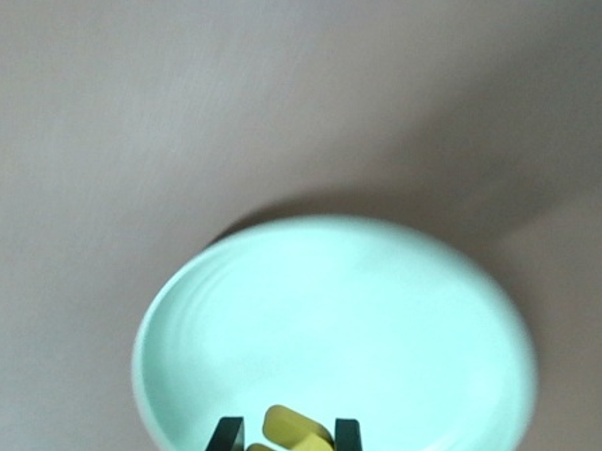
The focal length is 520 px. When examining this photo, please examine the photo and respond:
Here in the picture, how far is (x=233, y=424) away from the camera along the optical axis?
154 mm

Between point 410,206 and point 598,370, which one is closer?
point 410,206

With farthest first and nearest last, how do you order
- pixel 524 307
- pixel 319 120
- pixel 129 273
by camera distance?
pixel 129 273 > pixel 524 307 > pixel 319 120

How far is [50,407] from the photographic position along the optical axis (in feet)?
1.058

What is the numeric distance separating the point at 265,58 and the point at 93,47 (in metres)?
0.075

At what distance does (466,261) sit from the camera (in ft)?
0.815

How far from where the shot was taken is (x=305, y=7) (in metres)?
0.216

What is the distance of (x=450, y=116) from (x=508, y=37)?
37 millimetres

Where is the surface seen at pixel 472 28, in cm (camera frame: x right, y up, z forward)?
(6.8, 7.8, 21.0)

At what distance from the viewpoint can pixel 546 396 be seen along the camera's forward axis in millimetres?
274

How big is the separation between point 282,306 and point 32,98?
15.1cm

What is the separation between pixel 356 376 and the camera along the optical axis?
27.7cm

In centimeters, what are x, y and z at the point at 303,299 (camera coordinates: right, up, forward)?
(0.2, -3.8, 26.2)

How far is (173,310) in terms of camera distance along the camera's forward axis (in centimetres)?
26.3

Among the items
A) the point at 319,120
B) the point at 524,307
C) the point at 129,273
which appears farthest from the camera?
the point at 129,273

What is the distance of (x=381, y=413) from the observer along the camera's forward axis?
285 millimetres

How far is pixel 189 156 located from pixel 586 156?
177 mm

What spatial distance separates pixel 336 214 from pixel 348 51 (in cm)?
7.2

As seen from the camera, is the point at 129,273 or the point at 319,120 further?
the point at 129,273

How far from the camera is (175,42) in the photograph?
8.96 inches

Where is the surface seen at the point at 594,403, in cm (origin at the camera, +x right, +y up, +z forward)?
(16.1, -9.7, 27.1)

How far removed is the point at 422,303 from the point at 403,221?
1.67 inches
